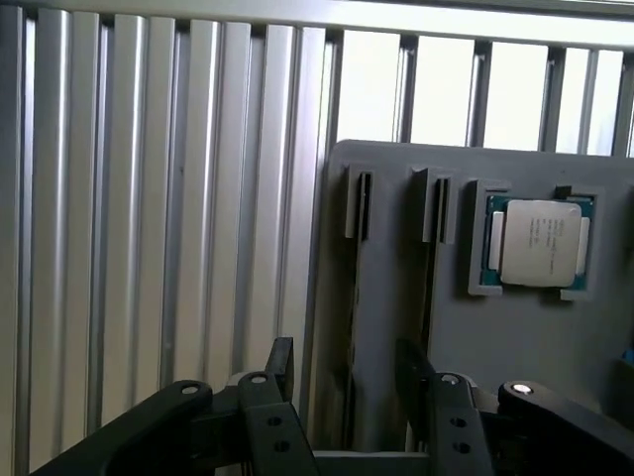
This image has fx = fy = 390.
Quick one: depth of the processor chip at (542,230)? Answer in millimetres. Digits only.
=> 190
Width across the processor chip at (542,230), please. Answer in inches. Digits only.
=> 1.5
